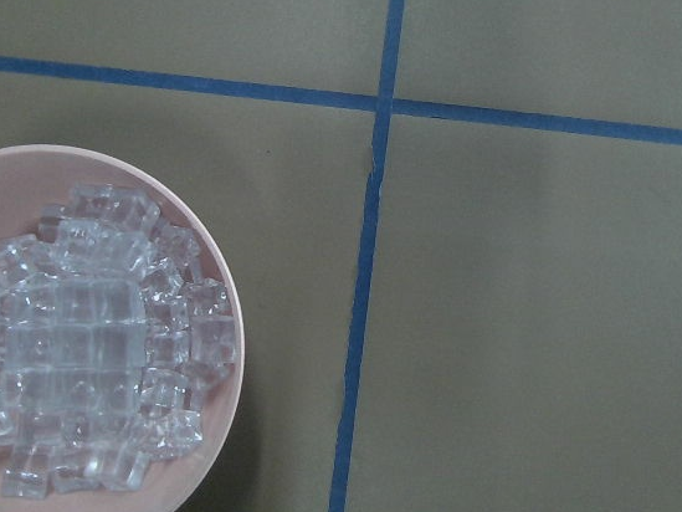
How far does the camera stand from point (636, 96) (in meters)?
0.367

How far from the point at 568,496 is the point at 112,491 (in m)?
0.273

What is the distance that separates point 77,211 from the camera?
32.1cm

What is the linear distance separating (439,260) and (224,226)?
0.462ft

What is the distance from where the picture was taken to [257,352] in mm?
371

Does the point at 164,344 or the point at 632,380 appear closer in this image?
the point at 164,344

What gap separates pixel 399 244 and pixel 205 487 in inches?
7.81

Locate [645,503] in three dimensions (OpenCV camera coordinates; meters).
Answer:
(0.192, 0.156, 0.359)

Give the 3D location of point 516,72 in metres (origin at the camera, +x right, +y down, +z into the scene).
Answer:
(0.114, -0.120, 0.370)

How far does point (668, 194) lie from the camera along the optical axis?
1.195ft

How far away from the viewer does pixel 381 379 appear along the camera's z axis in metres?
0.368

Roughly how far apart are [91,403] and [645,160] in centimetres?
36.4

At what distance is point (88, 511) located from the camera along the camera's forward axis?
0.317m

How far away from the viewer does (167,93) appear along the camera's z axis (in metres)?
0.379

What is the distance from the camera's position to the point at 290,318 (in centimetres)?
37.1

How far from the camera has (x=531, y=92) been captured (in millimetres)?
369

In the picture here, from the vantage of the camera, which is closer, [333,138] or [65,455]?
[65,455]

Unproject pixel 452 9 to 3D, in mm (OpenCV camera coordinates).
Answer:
(73, -162, 373)

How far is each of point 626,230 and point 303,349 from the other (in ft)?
0.726

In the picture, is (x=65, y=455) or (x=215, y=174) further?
(x=215, y=174)

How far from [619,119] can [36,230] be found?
368 millimetres
